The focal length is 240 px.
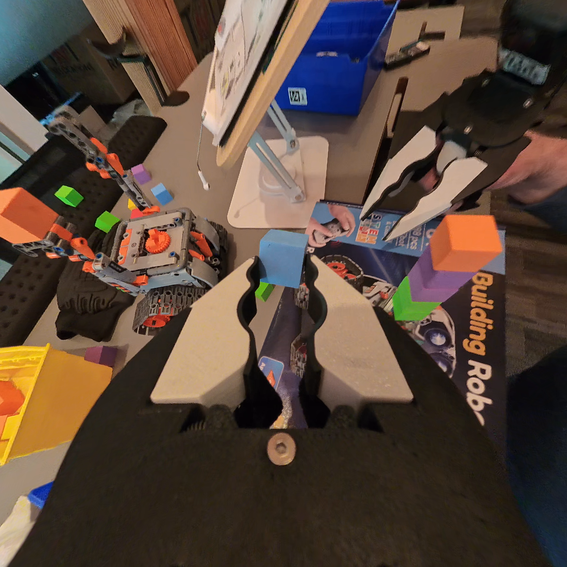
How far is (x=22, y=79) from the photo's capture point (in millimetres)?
2099

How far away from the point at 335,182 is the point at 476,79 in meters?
0.222

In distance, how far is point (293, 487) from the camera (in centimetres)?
4.4

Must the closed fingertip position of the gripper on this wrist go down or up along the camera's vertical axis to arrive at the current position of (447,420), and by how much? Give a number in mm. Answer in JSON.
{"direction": "down", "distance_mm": 49}

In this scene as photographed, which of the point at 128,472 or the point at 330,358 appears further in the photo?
the point at 330,358

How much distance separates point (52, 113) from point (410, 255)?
11.434 feet

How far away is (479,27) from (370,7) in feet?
11.364

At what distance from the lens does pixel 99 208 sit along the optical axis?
473 millimetres

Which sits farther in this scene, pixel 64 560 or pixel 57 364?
pixel 57 364

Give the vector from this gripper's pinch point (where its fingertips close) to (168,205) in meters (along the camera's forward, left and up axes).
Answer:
(0.315, 0.225, 0.137)

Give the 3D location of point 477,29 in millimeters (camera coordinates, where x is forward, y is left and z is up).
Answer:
(2486, -2029, 2659)

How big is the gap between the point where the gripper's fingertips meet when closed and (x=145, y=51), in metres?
0.984

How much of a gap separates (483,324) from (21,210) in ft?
1.267

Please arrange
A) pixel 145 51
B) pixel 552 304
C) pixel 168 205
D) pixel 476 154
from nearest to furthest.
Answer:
pixel 476 154
pixel 168 205
pixel 145 51
pixel 552 304

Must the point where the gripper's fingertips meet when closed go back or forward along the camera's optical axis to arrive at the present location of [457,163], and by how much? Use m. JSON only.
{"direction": "forward", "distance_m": 0.068}

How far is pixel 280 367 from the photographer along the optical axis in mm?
243

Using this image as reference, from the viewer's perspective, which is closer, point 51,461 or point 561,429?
point 561,429

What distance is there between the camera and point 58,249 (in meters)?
0.181

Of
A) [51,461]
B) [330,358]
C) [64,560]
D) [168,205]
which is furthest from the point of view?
[168,205]

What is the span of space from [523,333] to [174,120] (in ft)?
5.743

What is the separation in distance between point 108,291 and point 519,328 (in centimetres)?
173.0

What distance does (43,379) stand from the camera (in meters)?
0.244

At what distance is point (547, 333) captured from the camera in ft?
3.922

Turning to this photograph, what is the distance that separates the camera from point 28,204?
0.532 ft

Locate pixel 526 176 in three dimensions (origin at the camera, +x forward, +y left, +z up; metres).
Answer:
(0.252, -0.257, 0.113)

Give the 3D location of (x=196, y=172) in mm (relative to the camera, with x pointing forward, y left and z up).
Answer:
(498, 183, 233)

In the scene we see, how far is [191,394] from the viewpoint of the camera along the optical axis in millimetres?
63
